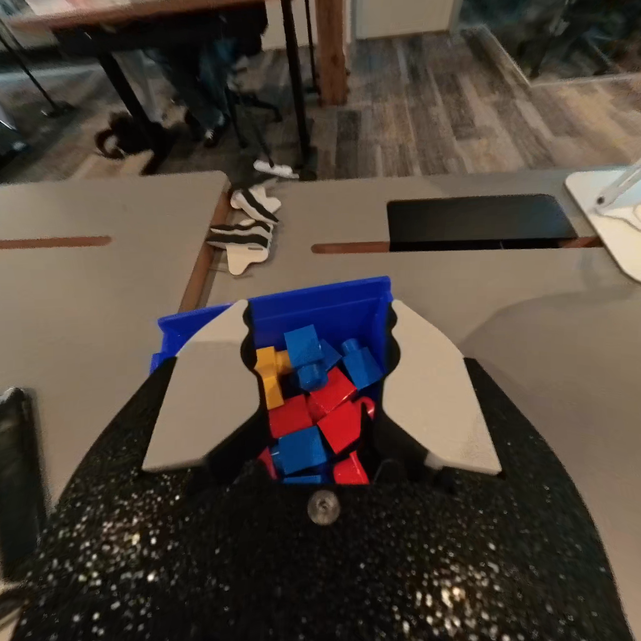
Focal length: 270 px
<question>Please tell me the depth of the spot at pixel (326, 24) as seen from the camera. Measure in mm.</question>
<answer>1671 mm</answer>
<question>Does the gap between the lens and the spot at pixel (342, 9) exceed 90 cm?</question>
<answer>yes</answer>
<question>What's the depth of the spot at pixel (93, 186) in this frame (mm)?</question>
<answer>495 mm</answer>
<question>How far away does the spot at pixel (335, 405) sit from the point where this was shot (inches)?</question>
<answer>10.1 in</answer>
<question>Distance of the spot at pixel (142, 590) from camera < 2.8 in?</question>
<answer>yes</answer>
